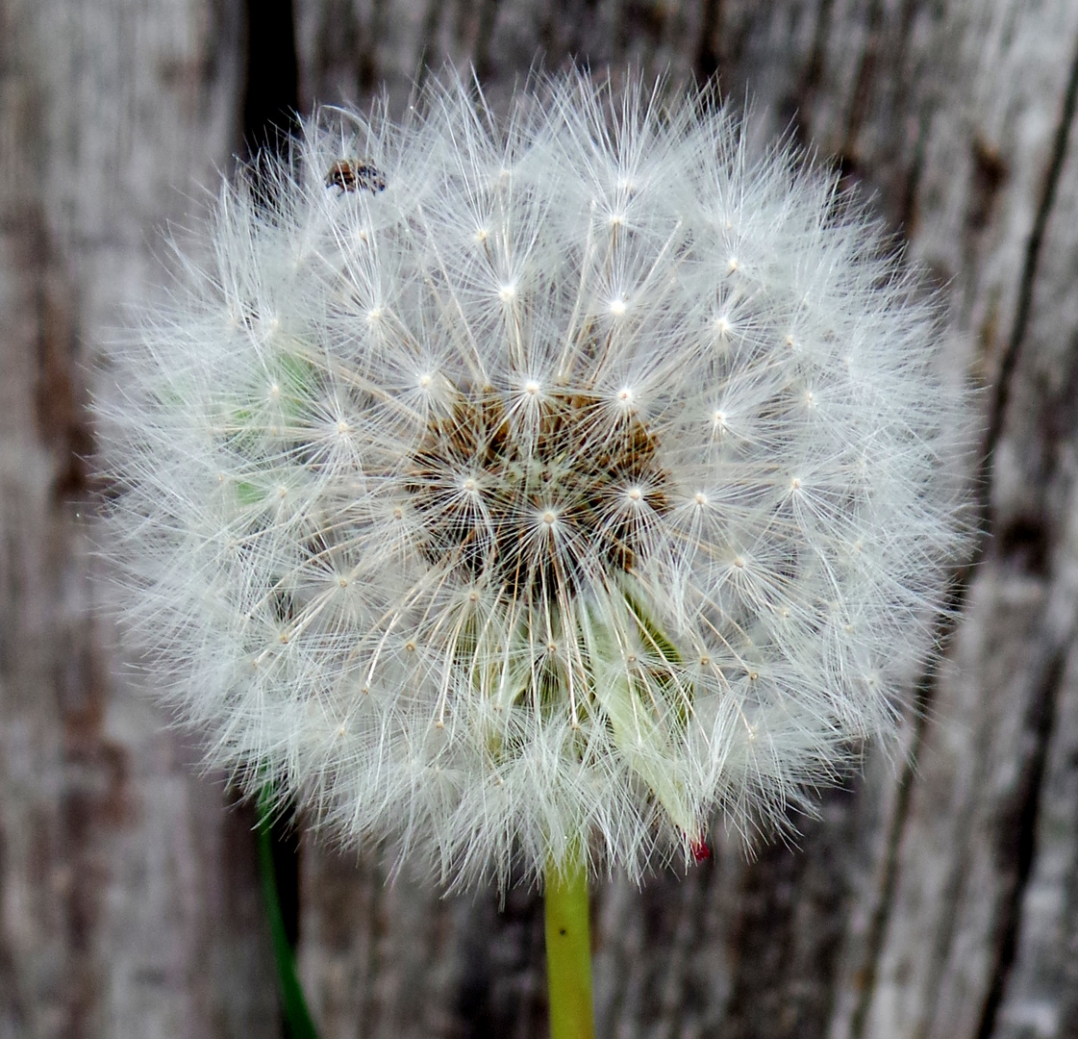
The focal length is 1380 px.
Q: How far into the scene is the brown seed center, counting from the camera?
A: Close to 7.3 centimetres.
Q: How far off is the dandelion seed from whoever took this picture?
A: Close to 7.3 centimetres.
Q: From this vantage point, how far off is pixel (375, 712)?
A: Pixel (375, 712) sits about 7.5 centimetres away.
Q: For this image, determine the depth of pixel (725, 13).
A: Estimated at 8.5 centimetres.
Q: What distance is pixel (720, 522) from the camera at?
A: Pixel (720, 522) sits about 7.4 centimetres away.
